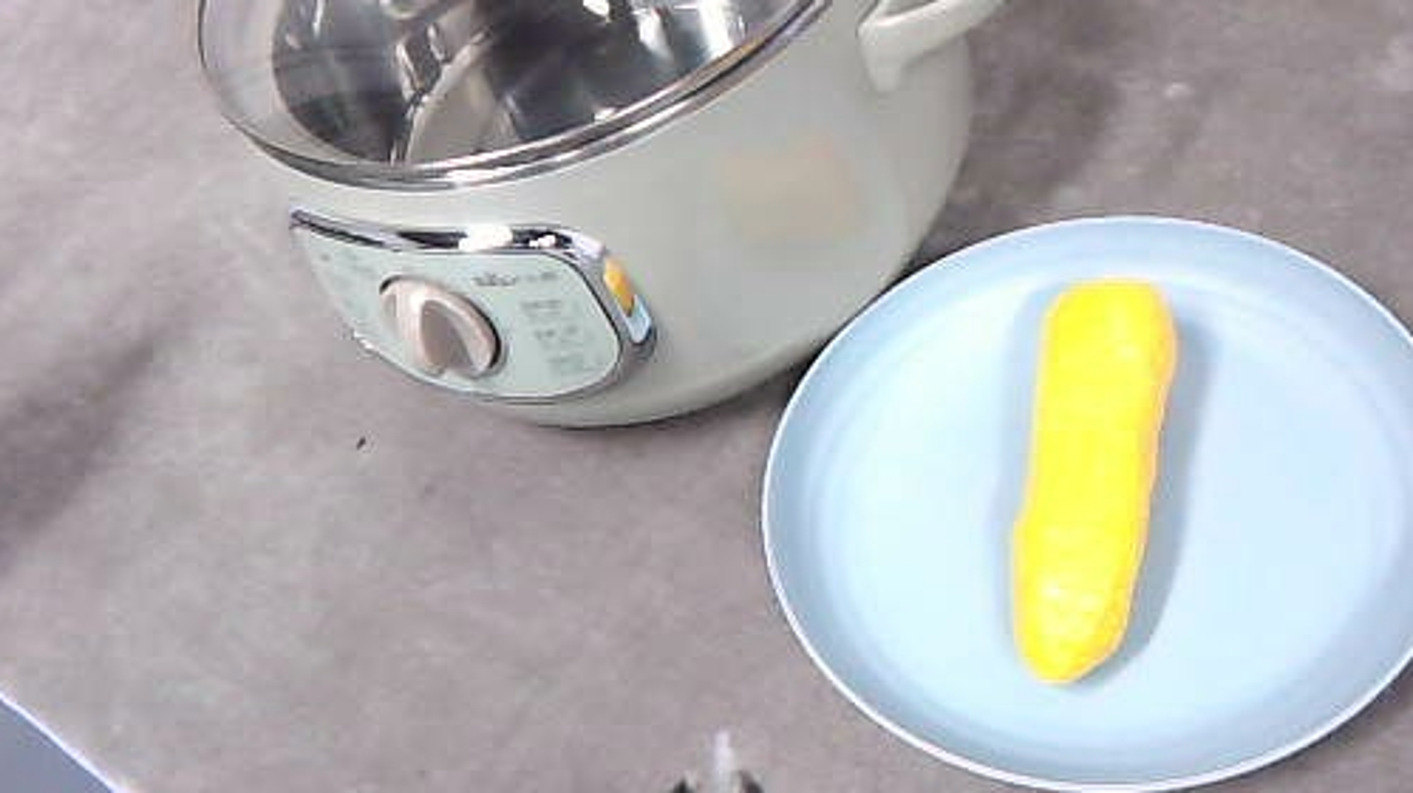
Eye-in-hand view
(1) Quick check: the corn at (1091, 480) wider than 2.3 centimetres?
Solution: yes
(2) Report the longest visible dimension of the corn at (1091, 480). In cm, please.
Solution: approx. 12.6 centimetres
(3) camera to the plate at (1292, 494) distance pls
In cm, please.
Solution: approx. 38.0 centimetres
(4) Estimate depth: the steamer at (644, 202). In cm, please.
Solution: approx. 36.1 centimetres
